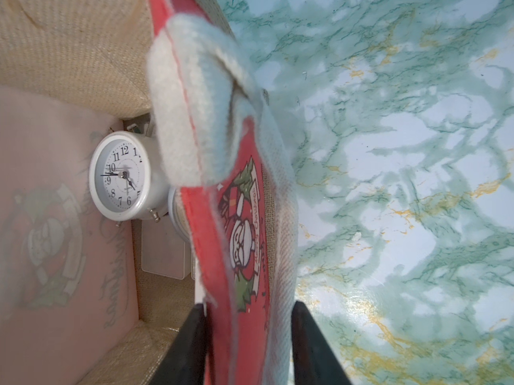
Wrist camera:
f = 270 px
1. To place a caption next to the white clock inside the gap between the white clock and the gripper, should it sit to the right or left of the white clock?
right
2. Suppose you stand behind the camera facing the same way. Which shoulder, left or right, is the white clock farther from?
right
